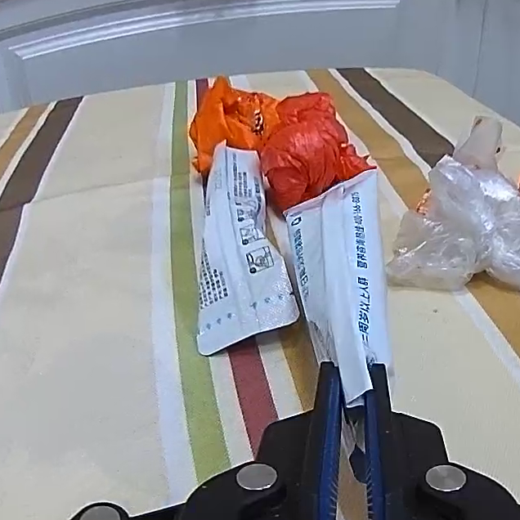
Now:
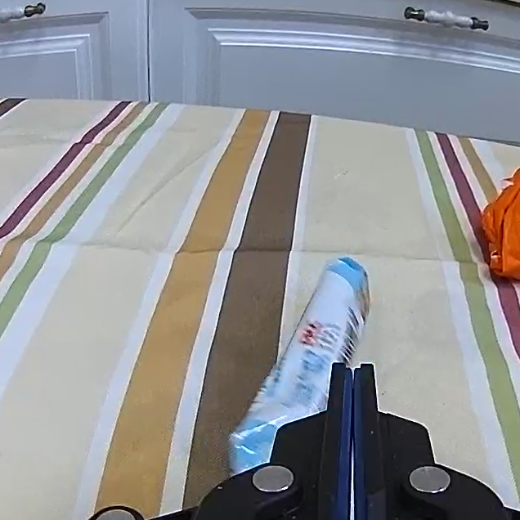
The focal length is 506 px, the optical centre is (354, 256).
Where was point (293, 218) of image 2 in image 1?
[39, 180]
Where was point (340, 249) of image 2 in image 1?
[69, 192]
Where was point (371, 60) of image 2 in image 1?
[159, 35]
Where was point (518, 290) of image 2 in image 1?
hidden
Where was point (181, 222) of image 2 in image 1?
out of view
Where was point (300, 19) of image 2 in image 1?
[86, 15]
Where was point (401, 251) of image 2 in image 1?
[122, 181]
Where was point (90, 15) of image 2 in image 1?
out of view
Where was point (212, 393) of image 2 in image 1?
out of view
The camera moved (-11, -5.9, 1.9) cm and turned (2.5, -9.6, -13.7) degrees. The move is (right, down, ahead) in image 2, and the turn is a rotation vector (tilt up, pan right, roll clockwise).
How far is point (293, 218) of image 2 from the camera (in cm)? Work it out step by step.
In image 1: (39, 180)
Lens distortion: too large to triangulate
Depth by eye ≈ 30.9 cm
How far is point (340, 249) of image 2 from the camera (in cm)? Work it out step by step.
In image 1: (69, 192)
Lens distortion: too large to triangulate
Depth by eye ≈ 29.0 cm
